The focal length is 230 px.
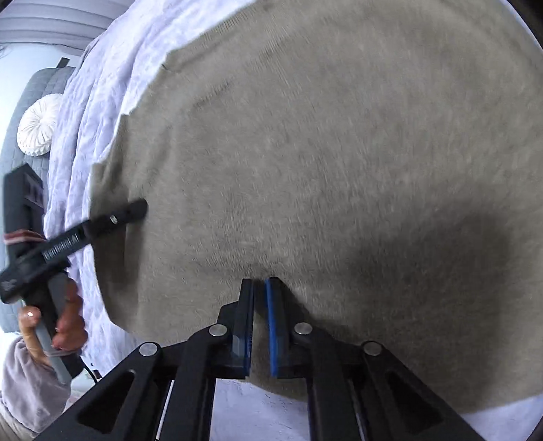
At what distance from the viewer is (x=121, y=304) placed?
17.6 cm

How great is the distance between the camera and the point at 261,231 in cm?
12.0

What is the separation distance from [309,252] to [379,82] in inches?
3.84

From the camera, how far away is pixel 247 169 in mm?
128

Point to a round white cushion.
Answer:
(40,125)

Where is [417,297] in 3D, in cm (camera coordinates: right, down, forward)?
(6.5, 3.4, 8.1)

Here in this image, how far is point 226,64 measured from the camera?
14.4 cm

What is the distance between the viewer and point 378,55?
0.091m

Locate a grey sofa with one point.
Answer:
(24,158)

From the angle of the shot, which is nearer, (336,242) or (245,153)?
(336,242)

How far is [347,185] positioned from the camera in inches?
3.99

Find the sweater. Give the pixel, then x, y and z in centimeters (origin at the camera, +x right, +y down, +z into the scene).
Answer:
(337, 144), at (3.3, -3.8, 10.5)

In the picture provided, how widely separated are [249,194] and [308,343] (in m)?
0.084

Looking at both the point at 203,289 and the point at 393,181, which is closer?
the point at 393,181

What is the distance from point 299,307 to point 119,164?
22.7cm

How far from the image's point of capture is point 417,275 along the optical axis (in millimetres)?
82

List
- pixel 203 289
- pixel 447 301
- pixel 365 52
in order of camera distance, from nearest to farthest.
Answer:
pixel 447 301 < pixel 365 52 < pixel 203 289

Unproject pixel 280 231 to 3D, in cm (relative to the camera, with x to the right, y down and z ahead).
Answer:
(0.5, 0.6, 11.5)

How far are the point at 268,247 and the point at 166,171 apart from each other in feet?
0.352

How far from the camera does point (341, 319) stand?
0.317 feet
